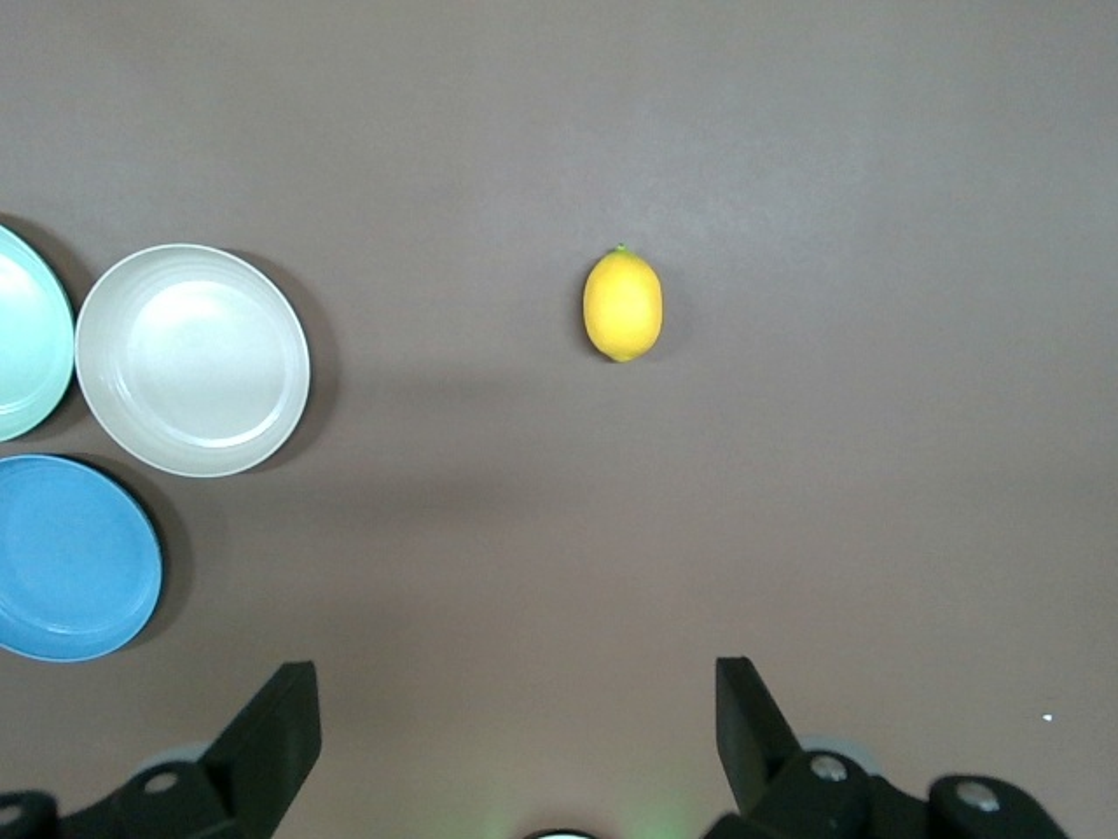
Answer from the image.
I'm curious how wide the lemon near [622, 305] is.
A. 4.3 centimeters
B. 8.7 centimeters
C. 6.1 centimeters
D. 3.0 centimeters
C
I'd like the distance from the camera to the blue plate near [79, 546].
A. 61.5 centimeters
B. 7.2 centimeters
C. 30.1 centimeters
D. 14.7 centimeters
A
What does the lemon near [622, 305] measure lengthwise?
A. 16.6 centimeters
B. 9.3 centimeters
B
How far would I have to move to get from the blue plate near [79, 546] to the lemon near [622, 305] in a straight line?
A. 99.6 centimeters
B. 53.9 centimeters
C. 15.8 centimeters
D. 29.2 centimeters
B
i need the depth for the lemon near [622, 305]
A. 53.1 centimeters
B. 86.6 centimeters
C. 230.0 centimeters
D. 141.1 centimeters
A
